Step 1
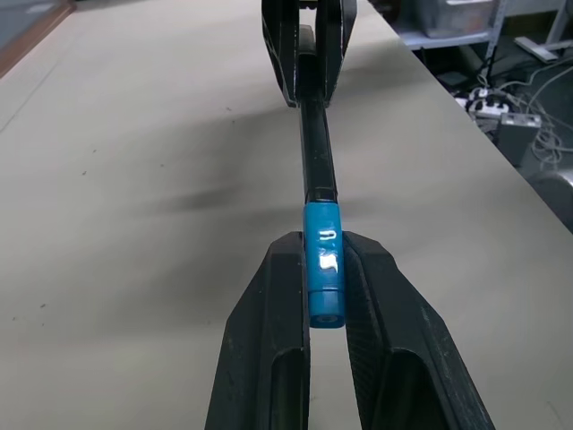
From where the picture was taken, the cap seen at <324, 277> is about 8.7 cm away.
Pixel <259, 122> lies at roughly 26.8 cm from the camera.
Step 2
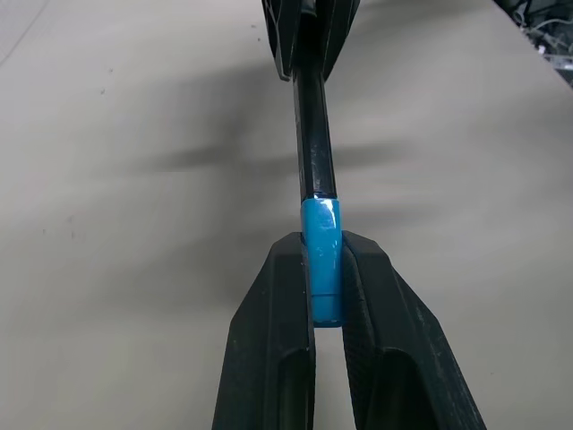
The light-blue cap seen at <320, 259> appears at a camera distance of 8.9 cm.
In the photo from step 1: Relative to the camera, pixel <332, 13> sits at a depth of 13.9 cm.
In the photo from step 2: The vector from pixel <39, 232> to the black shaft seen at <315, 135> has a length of 14.6 cm.
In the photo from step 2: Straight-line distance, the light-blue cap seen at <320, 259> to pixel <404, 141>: 11.0 cm.
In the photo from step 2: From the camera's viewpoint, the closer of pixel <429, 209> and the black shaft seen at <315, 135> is the black shaft seen at <315, 135>.
